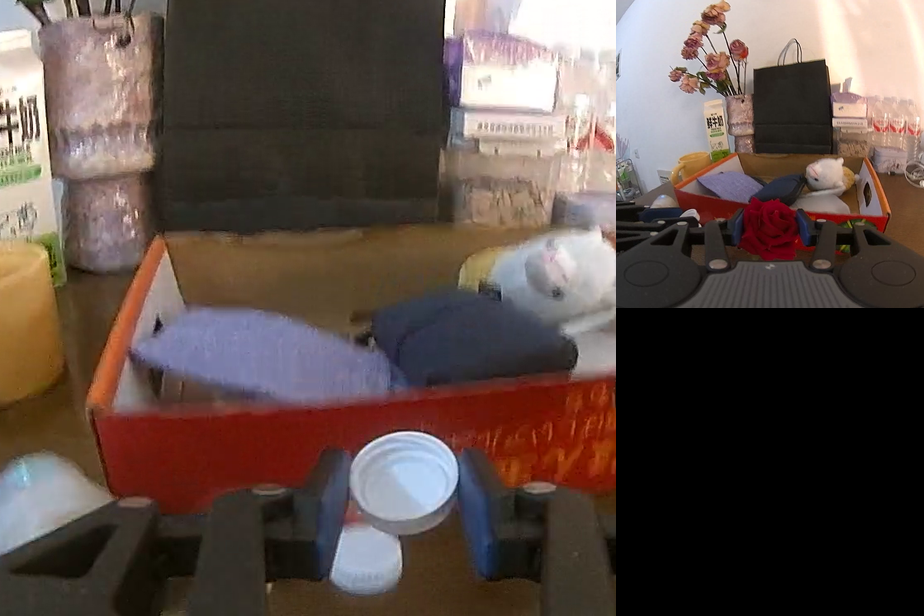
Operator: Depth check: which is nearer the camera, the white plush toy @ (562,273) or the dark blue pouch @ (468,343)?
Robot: the dark blue pouch
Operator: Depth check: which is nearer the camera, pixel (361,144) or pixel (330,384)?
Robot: pixel (330,384)
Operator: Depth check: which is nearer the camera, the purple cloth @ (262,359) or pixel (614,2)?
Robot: the purple cloth @ (262,359)
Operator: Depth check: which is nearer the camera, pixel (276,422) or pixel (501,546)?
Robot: pixel (501,546)
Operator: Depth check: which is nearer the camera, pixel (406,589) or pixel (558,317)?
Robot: pixel (406,589)
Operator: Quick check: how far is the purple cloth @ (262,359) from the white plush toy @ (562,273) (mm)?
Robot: 166 mm
